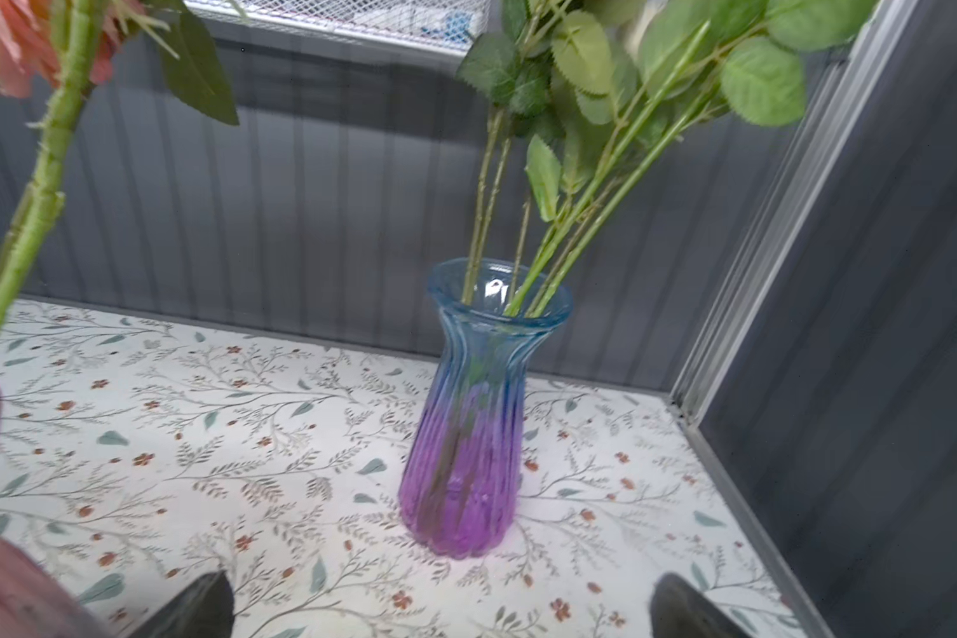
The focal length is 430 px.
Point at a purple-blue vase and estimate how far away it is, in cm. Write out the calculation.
Pixel: (461, 470)
Opposite edges: (430, 548), (509, 263)
Size in pixels = √((509 − 430)² + (548 − 263)²) = 296 px
Real size ≈ 22.6 cm
Depth = focal length × real size ÷ size in pixels = 430 × 22.6 ÷ 296 = 32.8 cm
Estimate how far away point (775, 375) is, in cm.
51.2
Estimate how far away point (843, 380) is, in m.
0.425
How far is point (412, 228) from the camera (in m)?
0.575
